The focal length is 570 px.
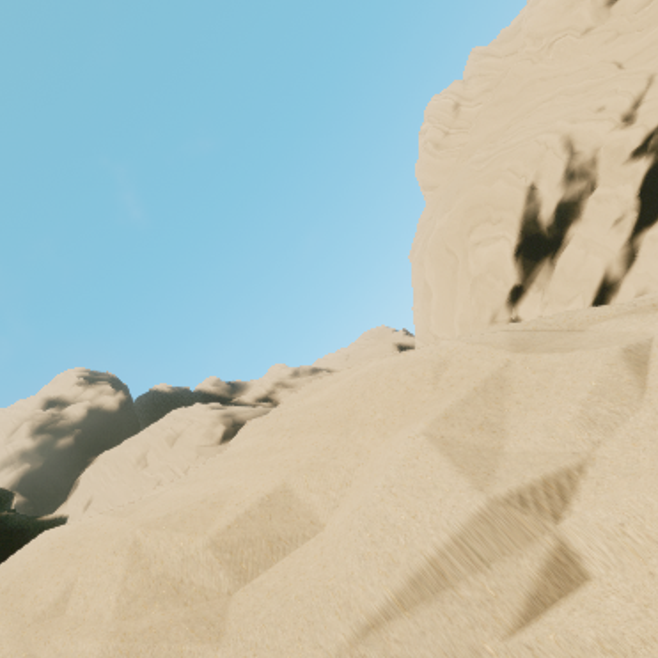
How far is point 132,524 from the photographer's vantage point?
2332 millimetres

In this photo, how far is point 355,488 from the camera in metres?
2.02

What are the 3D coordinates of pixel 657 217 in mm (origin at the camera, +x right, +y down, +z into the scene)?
(17442, -6097, 33010)

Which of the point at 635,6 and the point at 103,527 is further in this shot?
the point at 635,6

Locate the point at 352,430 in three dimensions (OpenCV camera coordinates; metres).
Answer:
(0.08, 0.42, 2.40)

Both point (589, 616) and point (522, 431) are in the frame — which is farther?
point (522, 431)

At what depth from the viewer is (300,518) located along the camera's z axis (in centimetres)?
206

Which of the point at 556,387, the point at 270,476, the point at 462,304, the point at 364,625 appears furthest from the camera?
the point at 462,304

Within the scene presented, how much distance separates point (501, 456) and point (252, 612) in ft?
2.95

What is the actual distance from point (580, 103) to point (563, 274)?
11.9 m

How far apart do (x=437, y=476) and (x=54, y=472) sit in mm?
81618

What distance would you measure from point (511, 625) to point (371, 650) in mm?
357

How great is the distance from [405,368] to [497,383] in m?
0.51

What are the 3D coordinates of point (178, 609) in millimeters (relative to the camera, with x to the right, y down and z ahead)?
(-517, 944, 1898)

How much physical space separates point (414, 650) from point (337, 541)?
40cm

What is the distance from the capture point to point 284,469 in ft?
7.56

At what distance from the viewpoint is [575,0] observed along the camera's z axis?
141ft

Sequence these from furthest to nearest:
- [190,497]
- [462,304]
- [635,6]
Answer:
1. [635,6]
2. [462,304]
3. [190,497]

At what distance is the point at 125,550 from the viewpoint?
7.09ft

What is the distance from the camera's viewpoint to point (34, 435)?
74758 millimetres

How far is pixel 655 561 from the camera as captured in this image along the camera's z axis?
1469 mm

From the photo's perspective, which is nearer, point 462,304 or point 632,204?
point 632,204

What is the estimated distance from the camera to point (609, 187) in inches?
1318
